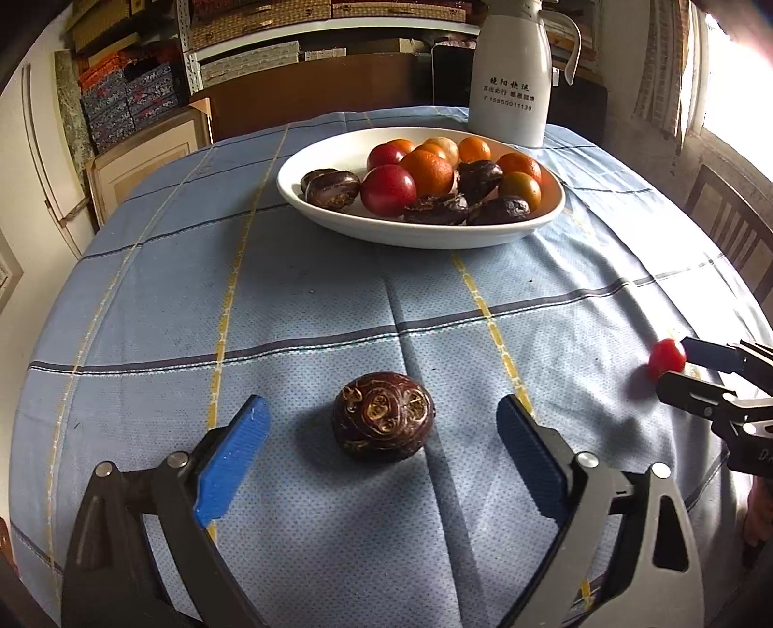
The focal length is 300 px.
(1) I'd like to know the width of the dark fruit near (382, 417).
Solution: ~4.1cm
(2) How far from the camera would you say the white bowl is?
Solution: ~29.7cm
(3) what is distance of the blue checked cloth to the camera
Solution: ~9.3cm
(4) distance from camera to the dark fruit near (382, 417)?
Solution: ~10.9cm
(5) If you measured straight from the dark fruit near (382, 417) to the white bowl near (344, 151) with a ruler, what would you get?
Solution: ~29.7cm
